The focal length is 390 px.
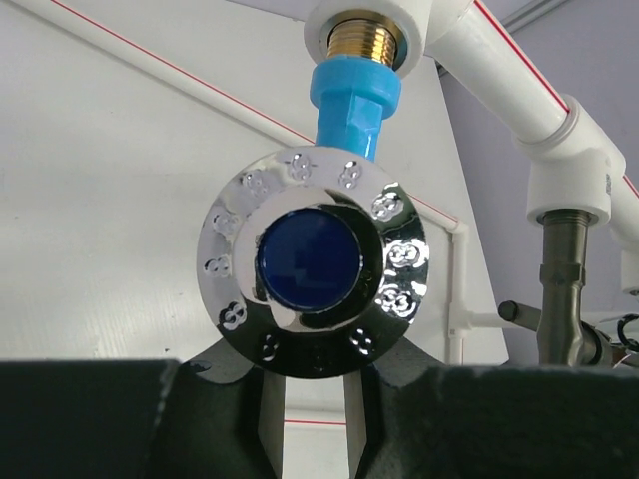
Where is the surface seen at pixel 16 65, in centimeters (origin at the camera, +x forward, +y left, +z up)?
(38.4, 30.3, 17.9)

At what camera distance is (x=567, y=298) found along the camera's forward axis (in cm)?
19.6

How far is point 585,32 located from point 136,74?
30.62 inches

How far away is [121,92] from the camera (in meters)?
0.444

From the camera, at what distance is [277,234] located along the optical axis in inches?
3.43

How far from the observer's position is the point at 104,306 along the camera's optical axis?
39.7cm

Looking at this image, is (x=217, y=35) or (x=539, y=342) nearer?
(x=539, y=342)

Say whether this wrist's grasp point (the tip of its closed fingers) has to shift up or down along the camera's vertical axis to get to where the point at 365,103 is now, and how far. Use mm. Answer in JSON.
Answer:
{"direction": "up", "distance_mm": 58}

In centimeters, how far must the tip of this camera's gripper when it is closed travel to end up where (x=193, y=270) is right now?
34.6

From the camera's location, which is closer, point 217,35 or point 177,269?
point 177,269

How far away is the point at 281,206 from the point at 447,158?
826 mm

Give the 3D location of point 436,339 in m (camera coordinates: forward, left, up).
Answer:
(0.712, -0.209, -0.171)

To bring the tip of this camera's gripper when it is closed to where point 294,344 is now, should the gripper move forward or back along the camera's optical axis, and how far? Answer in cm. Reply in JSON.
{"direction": "back", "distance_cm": 6.3}

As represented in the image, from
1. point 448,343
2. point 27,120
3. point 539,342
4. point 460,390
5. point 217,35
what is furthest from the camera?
point 448,343

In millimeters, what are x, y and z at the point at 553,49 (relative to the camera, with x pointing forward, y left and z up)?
(760, -455, 385)

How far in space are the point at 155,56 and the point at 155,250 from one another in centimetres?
23.3

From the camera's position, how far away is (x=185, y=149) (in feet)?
1.581

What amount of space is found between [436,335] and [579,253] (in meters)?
0.542

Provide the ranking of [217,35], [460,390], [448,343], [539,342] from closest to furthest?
[460,390], [539,342], [217,35], [448,343]

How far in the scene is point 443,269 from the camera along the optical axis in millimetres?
763

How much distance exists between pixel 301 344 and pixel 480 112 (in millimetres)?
929

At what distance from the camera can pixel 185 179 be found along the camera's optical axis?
47.5 cm

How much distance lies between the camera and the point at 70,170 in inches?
15.69

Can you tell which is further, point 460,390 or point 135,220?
point 135,220

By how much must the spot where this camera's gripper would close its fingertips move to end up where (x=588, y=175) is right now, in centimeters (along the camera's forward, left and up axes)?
(4.9, -13.8, 5.3)

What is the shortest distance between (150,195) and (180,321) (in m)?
0.148

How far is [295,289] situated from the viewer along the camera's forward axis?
3.39 inches
